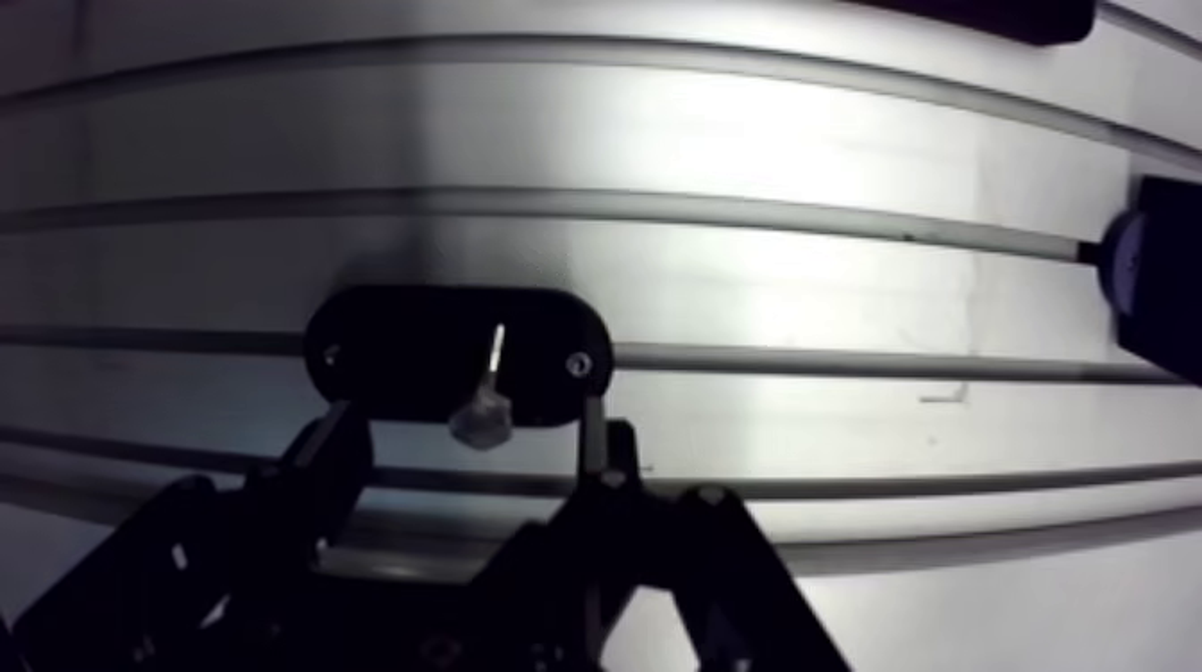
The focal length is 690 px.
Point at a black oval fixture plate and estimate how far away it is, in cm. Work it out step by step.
Pixel: (397, 338)
Edge pixels: (304, 352), (612, 359)
Size in pixels = √((612 − 304)² + (359 − 352)²) = 308 px
Physical size ≈ 10.3 cm
Distance from the camera = focal length × physical size ÷ size in pixels = 690 × 10.3 ÷ 308 = 23.1 cm
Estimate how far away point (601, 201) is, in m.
0.219
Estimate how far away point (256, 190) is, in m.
0.209
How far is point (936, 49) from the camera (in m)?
0.197
